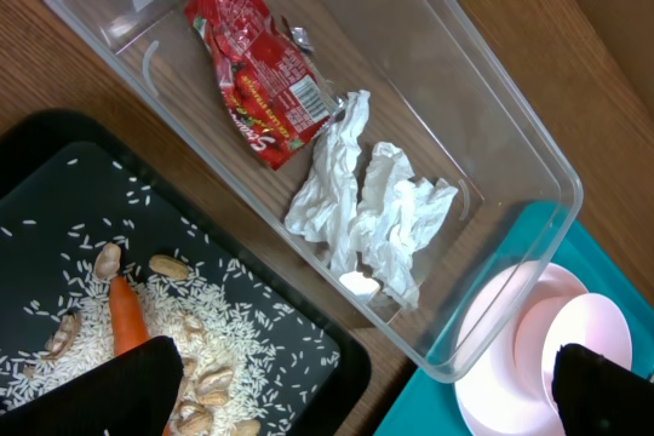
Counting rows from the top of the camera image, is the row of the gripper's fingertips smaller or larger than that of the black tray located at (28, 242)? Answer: Larger.
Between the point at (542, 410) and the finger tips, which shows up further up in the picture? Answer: The finger tips.
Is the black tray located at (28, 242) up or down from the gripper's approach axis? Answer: Down.
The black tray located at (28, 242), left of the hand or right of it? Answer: Left.
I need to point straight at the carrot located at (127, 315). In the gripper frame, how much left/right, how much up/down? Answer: Left 150 mm and down 90 mm.
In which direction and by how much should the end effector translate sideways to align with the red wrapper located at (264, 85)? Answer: Left 74 mm.
